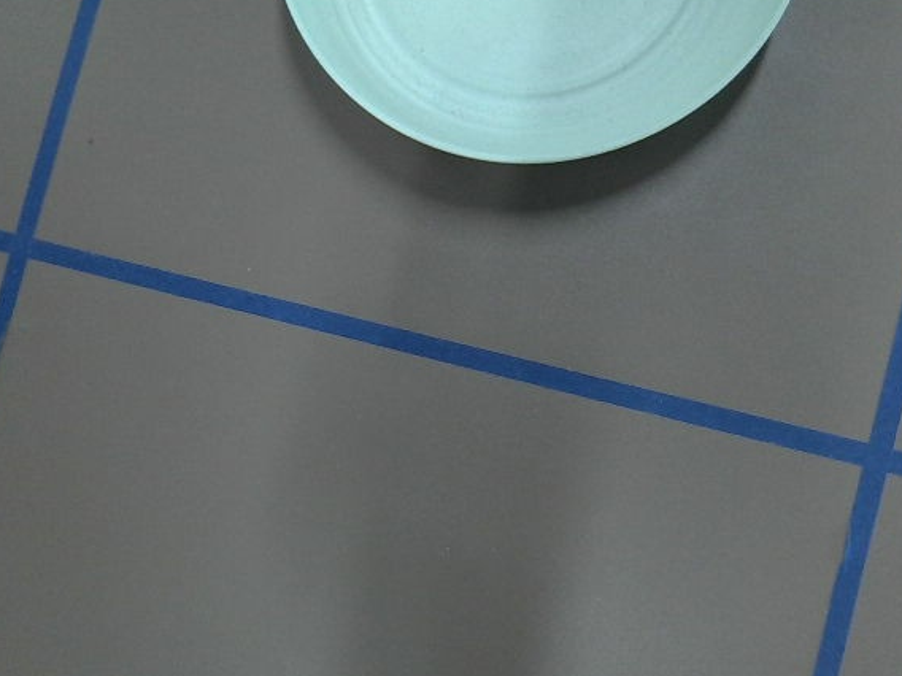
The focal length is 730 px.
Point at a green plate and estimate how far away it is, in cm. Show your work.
Position in the image: (543, 38)
Edge pixels: (324, 70), (742, 70)
Size in the image = 742 - 324 = 418 px
Actual size ≈ 17.3 cm
Depth = focal length × actual size / size in the image = 730 × 17.3 / 418 = 30.2 cm
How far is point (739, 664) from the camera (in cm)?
31.3
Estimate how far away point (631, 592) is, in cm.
32.0
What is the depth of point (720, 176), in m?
0.32
